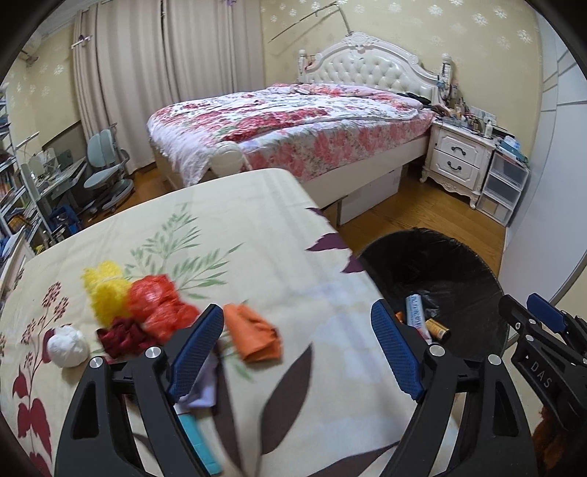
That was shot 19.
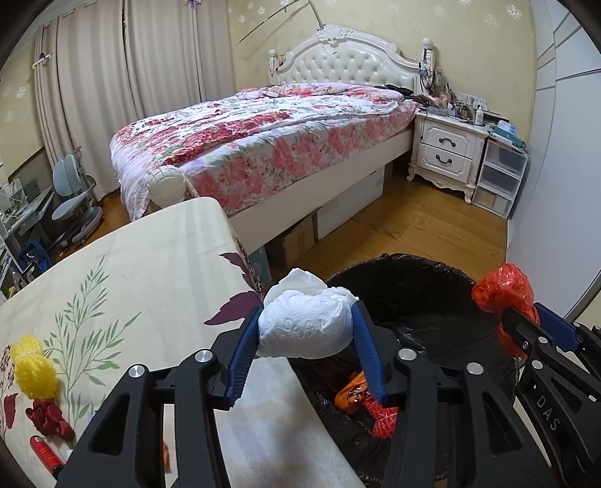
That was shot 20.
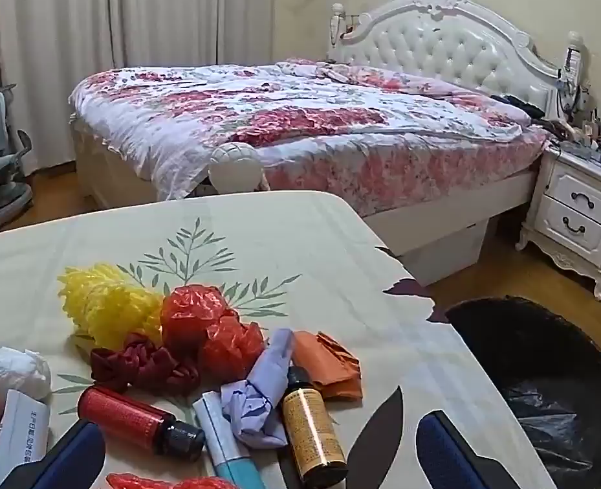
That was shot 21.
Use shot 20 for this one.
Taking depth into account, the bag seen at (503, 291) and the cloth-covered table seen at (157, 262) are 12 inches apart.
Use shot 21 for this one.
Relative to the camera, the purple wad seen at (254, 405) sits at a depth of 7 inches.
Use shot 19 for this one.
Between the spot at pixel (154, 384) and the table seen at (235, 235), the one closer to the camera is the spot at pixel (154, 384).
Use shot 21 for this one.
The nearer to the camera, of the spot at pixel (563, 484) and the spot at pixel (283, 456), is the spot at pixel (283, 456).
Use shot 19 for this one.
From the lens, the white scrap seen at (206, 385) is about 5 inches away.
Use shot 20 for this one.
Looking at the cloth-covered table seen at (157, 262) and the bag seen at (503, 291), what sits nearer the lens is the bag.
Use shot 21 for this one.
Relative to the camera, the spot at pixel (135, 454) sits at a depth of 7 inches.
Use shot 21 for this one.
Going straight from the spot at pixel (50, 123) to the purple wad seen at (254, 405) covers 116 inches.
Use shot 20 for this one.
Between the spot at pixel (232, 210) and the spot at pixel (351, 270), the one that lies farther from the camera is the spot at pixel (232, 210).
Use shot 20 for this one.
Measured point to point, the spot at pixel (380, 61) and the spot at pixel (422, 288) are 84 inches apart.
